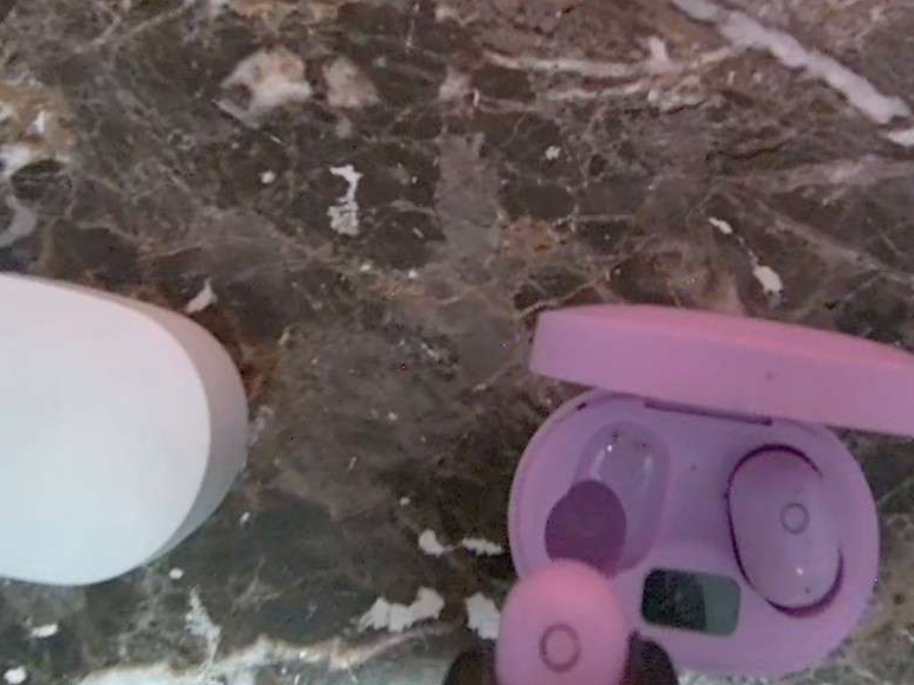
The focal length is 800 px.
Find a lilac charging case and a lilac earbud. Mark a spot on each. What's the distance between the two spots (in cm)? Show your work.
Lilac charging case: at (710, 392), depth ≈ 9.5 cm
Lilac earbud: at (781, 510), depth ≈ 12.8 cm
Gap across the image ≈ 3.0 cm
Depth gap = 12.8 − 9.5 = 3.3 cm
Distance = √(gap across the image² + depth gap²) = √(3.0² + 3.3²) = 4.5 cm
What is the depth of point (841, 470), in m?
0.13
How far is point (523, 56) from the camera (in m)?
0.15
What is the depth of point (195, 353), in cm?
12.5
